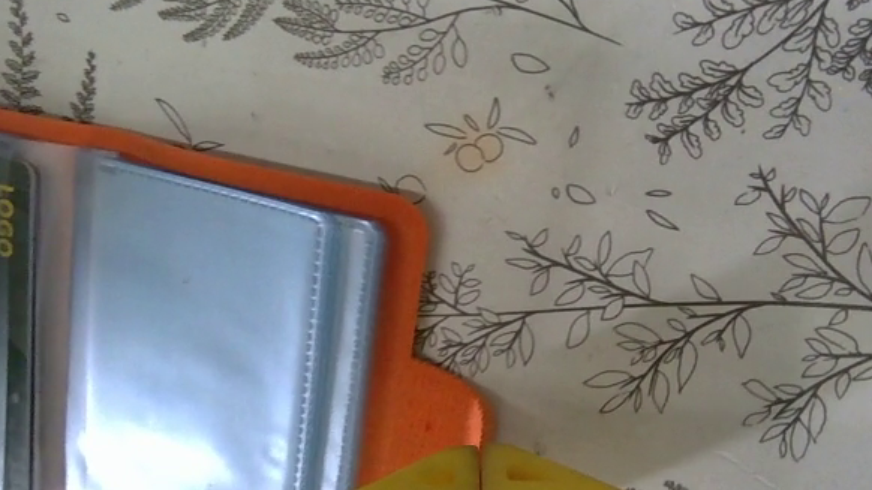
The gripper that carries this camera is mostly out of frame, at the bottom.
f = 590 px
Q1. What would it take, sideways and vertically, for the arm to point at the dark credit card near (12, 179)? No need to be exact.
A1. left: 4 inches, up: 1 inch

Q2. Looking at this photo, what's the depth of the dark credit card? No need to be exact.
A2. 5 inches

